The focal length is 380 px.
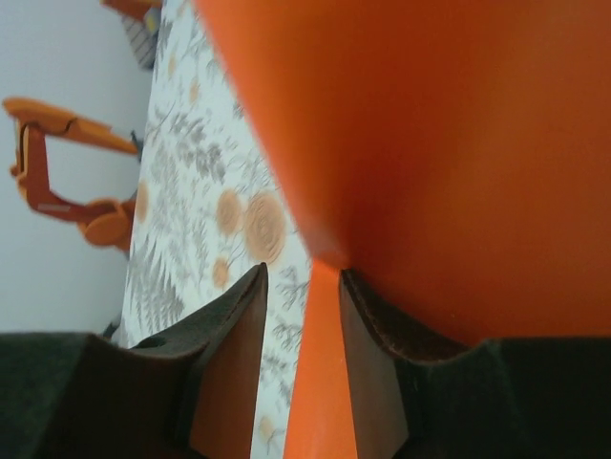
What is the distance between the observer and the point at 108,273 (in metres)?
0.466

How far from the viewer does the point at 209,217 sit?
250 millimetres

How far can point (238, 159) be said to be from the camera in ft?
0.729

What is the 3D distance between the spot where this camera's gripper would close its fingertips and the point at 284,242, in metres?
0.039

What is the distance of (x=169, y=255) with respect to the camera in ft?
1.001

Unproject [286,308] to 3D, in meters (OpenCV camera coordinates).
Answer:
(-0.010, 0.039, 0.183)

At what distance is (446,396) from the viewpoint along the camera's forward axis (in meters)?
0.045

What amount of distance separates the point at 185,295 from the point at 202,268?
37 millimetres

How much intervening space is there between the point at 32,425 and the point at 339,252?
11.8 centimetres

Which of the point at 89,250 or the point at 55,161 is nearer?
the point at 55,161

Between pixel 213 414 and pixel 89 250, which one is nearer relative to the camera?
pixel 213 414

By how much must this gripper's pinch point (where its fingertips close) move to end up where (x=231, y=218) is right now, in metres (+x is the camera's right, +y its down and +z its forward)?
(-0.044, -0.025, 0.078)

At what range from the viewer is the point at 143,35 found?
395 millimetres

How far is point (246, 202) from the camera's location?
8.41 inches

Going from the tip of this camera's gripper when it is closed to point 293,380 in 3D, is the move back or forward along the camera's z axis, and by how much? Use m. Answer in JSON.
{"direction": "forward", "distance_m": 0.029}

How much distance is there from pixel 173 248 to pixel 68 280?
0.230 m

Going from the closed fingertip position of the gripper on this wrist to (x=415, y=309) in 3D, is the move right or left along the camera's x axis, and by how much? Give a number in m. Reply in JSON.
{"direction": "right", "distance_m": 0.038}

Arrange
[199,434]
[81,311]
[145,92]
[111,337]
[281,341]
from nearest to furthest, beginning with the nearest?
[199,434], [281,341], [145,92], [81,311], [111,337]

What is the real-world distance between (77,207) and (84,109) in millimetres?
108

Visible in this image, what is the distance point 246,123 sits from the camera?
21.5 centimetres

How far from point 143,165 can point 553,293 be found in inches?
13.99

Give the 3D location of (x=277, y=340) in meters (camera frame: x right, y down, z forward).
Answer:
(-0.015, 0.057, 0.189)

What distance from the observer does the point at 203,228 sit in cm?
25.7

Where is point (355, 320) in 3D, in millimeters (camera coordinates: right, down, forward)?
(13, 25, 100)

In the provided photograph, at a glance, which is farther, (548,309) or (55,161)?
(55,161)

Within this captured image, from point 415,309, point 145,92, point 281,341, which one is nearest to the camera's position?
point 415,309

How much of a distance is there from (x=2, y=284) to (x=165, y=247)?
0.764 ft
